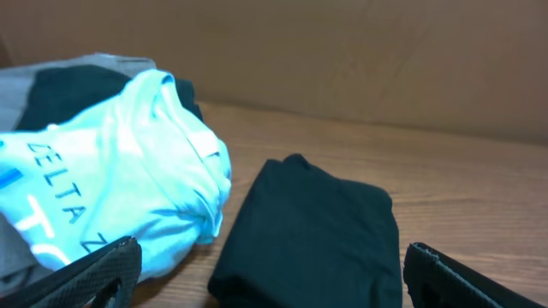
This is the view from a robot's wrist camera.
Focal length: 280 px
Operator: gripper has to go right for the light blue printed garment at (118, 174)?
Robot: no
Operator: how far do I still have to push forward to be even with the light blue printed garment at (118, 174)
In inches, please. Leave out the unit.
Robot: 4.8
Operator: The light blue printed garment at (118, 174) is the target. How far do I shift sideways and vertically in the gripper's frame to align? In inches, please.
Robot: 4.9 to the left, 1.5 down
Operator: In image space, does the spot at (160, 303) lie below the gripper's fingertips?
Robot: yes
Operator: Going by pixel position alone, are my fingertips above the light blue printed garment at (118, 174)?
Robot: no
